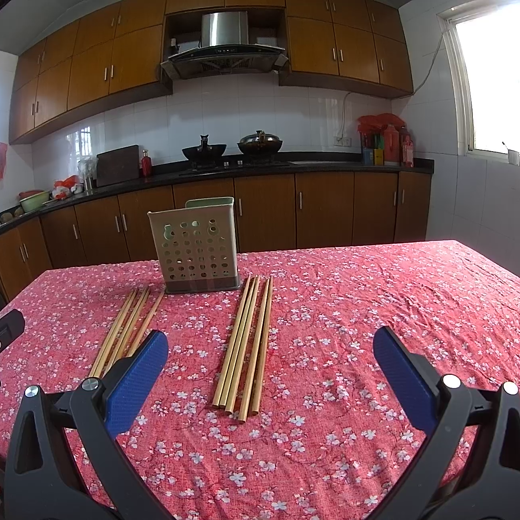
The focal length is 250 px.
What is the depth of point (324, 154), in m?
1.986
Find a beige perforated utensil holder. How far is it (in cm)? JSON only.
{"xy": [195, 239], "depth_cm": 36.2}
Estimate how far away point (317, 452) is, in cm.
15.5
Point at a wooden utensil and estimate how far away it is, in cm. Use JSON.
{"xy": [263, 299], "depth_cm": 35.8}
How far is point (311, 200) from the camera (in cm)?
155.1
